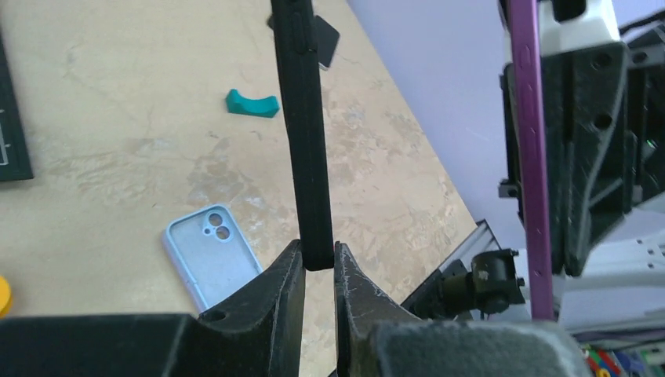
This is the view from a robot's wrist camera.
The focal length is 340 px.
Operator: What's the z-distance of the point at (354, 308) from the camera?
Robot: 77 mm.
Operator: From where this photo was taken, how far away is the point at (303, 84)?
Robot: 102 mm.
Operator: How far off is the point at (129, 114) from whoever took this picture?
Robot: 393 mm.
Operator: Camera-to-point at (156, 129) range?
Robot: 407 mm.
